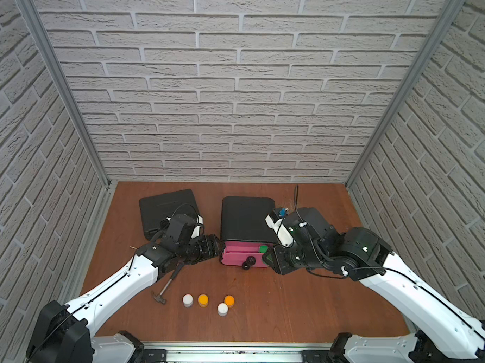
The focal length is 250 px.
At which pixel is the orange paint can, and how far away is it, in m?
(229, 300), 0.853 m
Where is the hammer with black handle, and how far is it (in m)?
(159, 298), 0.872 m
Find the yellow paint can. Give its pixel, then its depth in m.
(203, 300), 0.849 m
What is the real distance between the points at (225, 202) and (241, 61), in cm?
47.6
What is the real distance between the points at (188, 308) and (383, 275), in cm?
62.5
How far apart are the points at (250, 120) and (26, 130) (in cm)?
75.2
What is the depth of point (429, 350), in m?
0.456
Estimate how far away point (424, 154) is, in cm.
81.9
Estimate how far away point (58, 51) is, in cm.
82.3
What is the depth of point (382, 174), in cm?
102.9
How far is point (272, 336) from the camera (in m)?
0.807
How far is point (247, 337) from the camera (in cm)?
80.6
